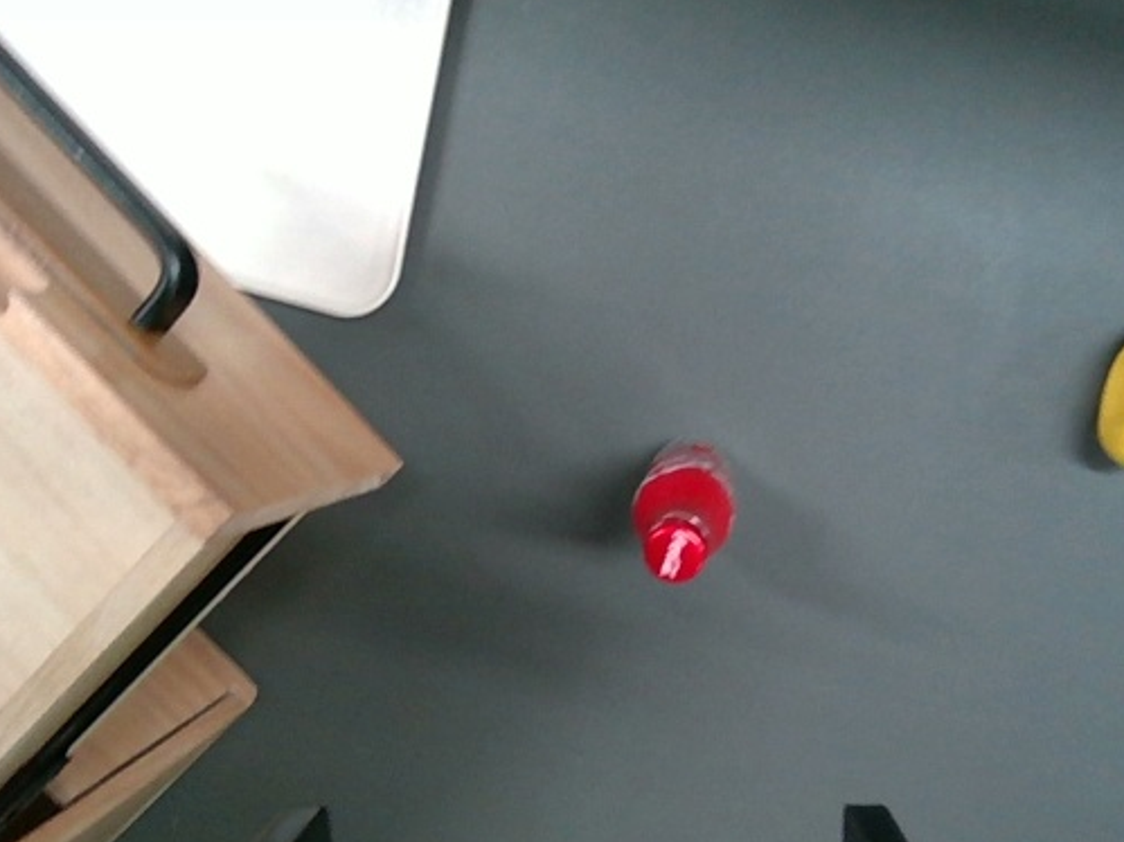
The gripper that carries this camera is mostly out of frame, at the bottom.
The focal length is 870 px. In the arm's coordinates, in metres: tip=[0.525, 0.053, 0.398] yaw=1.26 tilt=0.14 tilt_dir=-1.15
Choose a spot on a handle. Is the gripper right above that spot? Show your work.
Handle: pixel (174, 293)
Where the gripper would land: (665, 534)
Error right in the image ≈ -0.158 m
Error up in the image ≈ 0.102 m
Image right, in the arm's axes = (cos(yaw), sin(yaw)) = (cos(1.26), sin(1.26)) = (0.306, 0.952)
Image up, in the arm's axes = (-sin(yaw), cos(yaw)) = (-0.952, 0.306)
Move = error right × image right + error up × image up = -0.158 × (0.306, 0.952) + 0.102 × (-0.952, 0.306) = (-0.145, -0.119) m
Target = tip + move = (0.525, 0.053) + (-0.145, -0.119) = (0.380, -0.066) m
Distance to move = √((-0.145)² + (-0.119)²) = 0.188 m
Lined up (within 0.02 m)? 0.188 ≥ 0.02, so no
